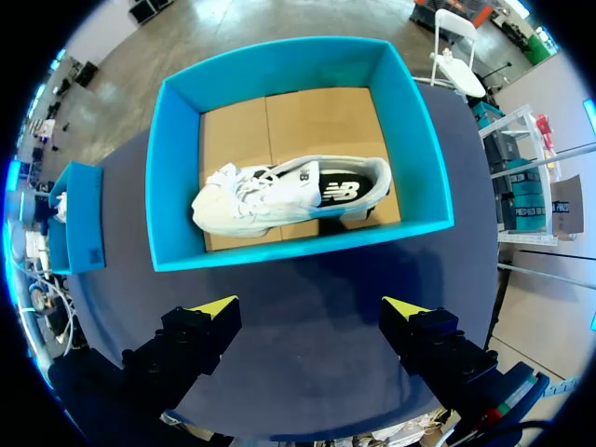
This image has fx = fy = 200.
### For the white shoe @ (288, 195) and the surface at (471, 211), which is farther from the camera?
surface at (471, 211)

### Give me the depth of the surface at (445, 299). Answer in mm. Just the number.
332

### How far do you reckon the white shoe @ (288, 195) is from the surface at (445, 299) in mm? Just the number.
388

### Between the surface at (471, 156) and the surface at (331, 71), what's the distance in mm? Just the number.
375

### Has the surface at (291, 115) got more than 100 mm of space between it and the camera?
Yes.

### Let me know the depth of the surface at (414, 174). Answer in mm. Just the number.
253

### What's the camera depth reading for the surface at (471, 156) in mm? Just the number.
332

